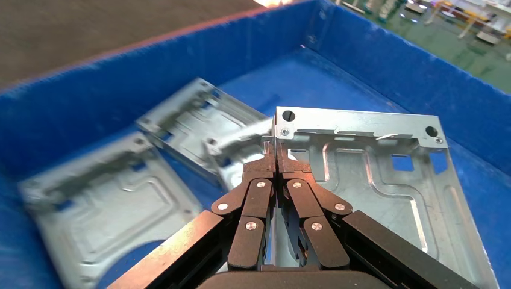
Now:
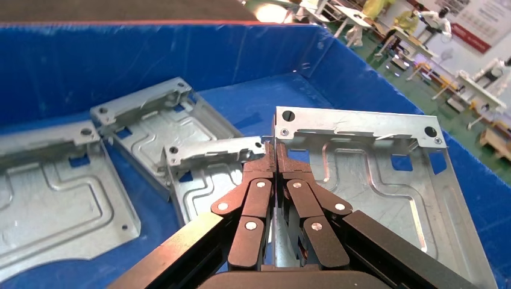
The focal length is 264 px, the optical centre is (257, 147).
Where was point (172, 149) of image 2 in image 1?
[210, 141]
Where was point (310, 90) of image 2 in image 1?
[321, 61]
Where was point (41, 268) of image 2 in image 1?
[135, 249]
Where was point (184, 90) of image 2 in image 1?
[206, 88]
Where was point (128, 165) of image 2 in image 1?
[177, 162]
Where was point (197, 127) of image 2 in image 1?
[226, 118]
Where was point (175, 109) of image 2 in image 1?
[203, 107]
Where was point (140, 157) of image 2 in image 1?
[184, 153]
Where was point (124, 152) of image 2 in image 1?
[171, 152]
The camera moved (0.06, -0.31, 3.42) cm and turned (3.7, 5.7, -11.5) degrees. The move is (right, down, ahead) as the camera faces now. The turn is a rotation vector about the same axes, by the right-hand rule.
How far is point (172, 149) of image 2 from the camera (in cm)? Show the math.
Same point in image 1: (210, 141)
Lens distortion: small
Without the rotation = (210, 141) rotated by (-3.7, -5.7, 11.5) degrees = (183, 146)
Parallax in x = 183 - 172 = 11 px
Pixels from centre = 183 - 257 = -74 px
Depth = (focal length * move right - pixels from centre * move ahead) / parallax = (264 * 0.06 - (-74) * 3.42) / 11 = (15.84 - (-253.08)) / 11 = 268.92 / 11 = 24.4 cm
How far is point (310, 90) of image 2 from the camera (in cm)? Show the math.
Same point in image 1: (321, 61)
Lens distortion: small
Without the rotation = (321, 61) rotated by (-3.7, -5.7, 11.5) degrees = (307, 92)
Parallax in x = 307 - 310 = -3 px, too small to triangulate
Depth: about 44.9 cm
